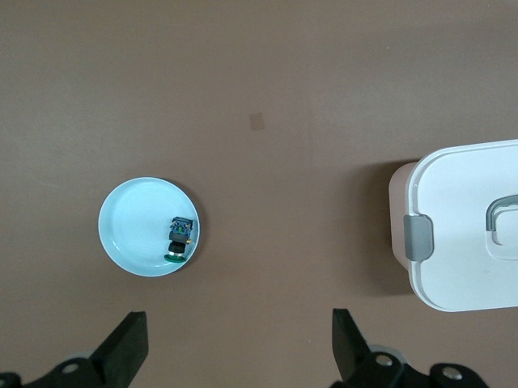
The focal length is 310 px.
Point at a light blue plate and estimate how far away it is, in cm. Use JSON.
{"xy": [139, 210], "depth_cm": 58.1}
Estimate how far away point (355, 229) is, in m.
0.586
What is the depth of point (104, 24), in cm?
54.4
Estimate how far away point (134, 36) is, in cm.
54.6
